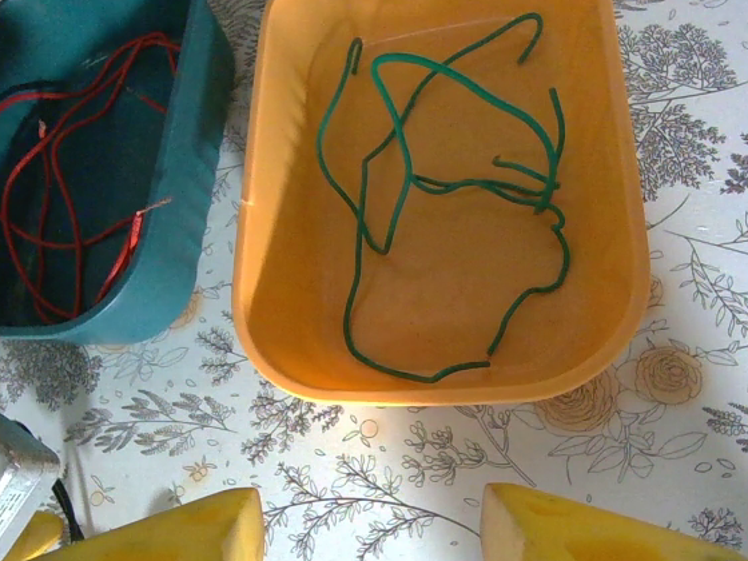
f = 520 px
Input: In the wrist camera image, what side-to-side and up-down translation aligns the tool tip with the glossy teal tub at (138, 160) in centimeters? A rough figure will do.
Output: 15 cm left, then 2 cm up
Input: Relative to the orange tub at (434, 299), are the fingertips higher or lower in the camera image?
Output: lower
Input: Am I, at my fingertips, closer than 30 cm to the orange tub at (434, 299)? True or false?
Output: true
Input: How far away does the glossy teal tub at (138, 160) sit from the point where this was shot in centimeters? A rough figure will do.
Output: 35 cm
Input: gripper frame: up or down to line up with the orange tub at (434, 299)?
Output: down
